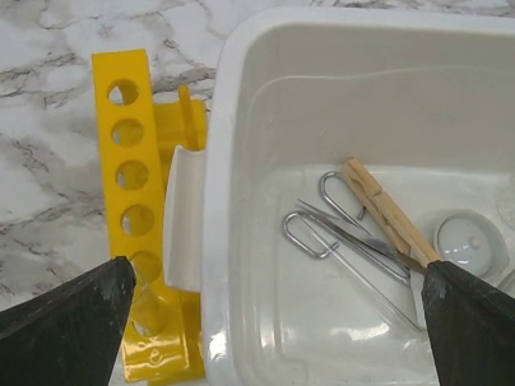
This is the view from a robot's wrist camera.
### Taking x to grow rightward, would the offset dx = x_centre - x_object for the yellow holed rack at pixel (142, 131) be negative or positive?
positive

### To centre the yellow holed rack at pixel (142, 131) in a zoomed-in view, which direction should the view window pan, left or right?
left

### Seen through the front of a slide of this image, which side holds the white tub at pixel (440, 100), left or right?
right

